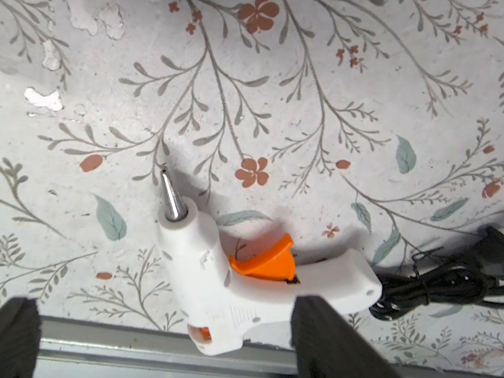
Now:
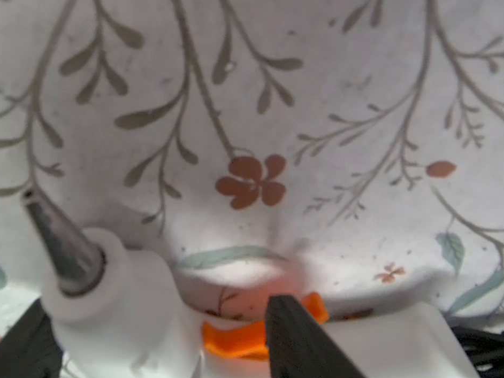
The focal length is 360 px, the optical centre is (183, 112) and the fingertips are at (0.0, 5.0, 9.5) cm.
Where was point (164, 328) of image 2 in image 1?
[214, 244]
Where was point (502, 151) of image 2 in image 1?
[370, 154]
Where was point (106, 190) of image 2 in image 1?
[185, 176]
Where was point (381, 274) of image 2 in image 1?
[326, 231]
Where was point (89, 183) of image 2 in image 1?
[177, 172]
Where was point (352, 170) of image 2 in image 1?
[299, 165]
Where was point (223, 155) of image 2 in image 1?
[238, 158]
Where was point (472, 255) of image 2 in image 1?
[375, 218]
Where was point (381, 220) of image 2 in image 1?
[319, 194]
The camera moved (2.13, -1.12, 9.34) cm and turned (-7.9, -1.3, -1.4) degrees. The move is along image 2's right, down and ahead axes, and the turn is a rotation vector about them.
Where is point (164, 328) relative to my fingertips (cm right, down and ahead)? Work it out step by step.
In image 1: (214, 244)
Lens distortion: small
Corrected for the turn = (214, 244) rotated by (7.9, 1.3, 1.4) degrees = (218, 191)
Disparity in y = 191 - 328 = -137 px
Pixels from centre = 191 - 112 = 79 px
Depth = (focal length * move down - pixels from centre * move ahead) / disparity = (360 * (-1.12) - 79 * 9.34) / (-137) = (-403.2 - 737.86) / (-137) = -1141.06 / (-137) = 8.3 cm
Right of the camera ≈ -0.4 cm
Down from the camera ≈ 4.7 cm
From the fingertips = (right, down, depth) - fingertips = (-0.4, 4.7, 8.3) - (0.0, 5.0, 9.5) = (-0.4, -0.3, -1.2) cm
If I closed now, would that point be between the fingertips? yes
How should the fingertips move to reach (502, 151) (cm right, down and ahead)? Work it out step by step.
In image 1: (370, 154)
Lens distortion: small
Corrected for the turn = (370, 154) rotated by (7.9, 1.3, 1.4) degrees = (379, 109)
Disparity in x = 379 - 502 = -123 px
Pixels from centre = 379 - 183 = 196 px
Depth = (focal length * move right - pixels from centre * move ahead) / disparity = (360 * 2.13 - 196 * 9.34) / (-123) = (766.8 - 1830.64) / (-123) = -1063.84 / (-123) = 8.6 cm
Right of the camera = (x - centre x) * depth / focal length = (502 - 183) * 8.6 / 360 = 7.6 cm
Down from the camera = (y - centre y) * depth / focal length = (151 - 112) * 8.6 / 360 = 0.9 cm
From the fingertips = (right, down, depth) - fingertips = (7.6, 0.9, 8.6) - (0.0, 5.0, 9.5) = (7.6, -4.1, -0.9) cm
If I closed now, would that point be between the fingertips? no
